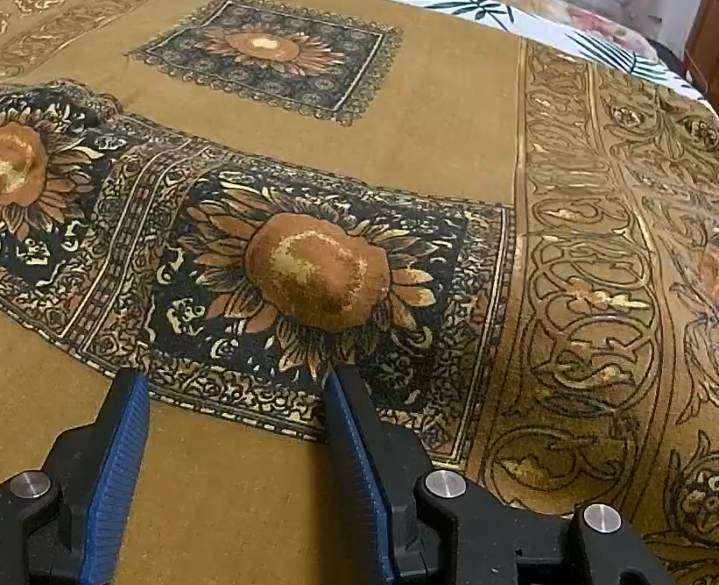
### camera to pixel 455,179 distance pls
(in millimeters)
The camera is 184 mm from pixel 455,179.

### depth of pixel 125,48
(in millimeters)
Pixel 125,48 sits about 211 mm away.

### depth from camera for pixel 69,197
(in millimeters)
I'd say 133 mm.

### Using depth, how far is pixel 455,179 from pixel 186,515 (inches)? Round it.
Close to 5 in.

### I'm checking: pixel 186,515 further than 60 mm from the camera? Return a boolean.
true

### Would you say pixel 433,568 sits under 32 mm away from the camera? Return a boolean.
false

